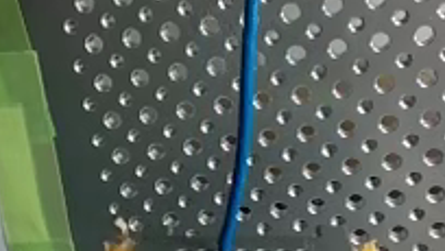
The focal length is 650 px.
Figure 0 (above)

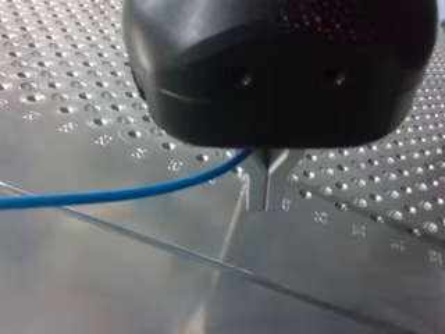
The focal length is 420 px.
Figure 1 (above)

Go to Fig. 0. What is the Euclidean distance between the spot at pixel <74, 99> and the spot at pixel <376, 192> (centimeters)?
16.4cm
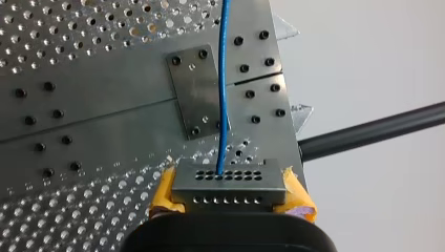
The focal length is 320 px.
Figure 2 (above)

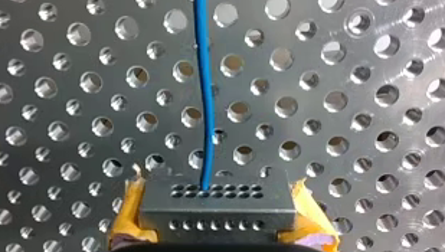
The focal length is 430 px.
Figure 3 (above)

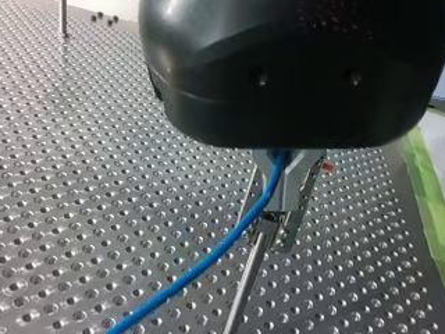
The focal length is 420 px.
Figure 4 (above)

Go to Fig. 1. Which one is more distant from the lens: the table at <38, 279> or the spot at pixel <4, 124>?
the spot at pixel <4, 124>
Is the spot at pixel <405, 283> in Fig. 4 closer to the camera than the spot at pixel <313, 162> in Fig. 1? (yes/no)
no
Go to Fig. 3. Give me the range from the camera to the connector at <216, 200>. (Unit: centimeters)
11.5cm
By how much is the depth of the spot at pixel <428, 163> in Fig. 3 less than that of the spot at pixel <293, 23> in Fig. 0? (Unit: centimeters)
13.0cm
